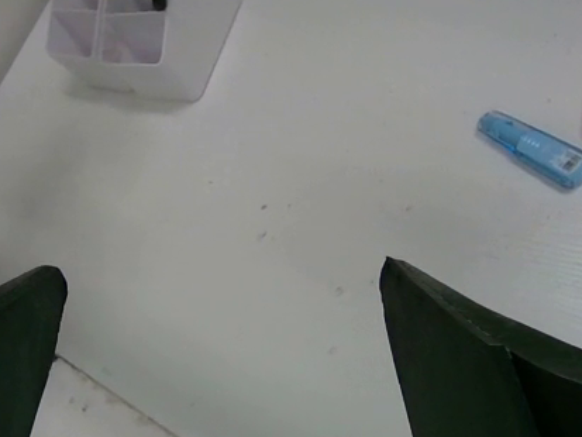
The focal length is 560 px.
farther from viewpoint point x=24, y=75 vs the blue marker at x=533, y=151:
Point x=24, y=75
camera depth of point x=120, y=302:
53 centimetres
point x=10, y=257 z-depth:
63 centimetres
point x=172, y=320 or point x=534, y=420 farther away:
Point x=172, y=320
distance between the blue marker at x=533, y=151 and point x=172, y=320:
32 centimetres
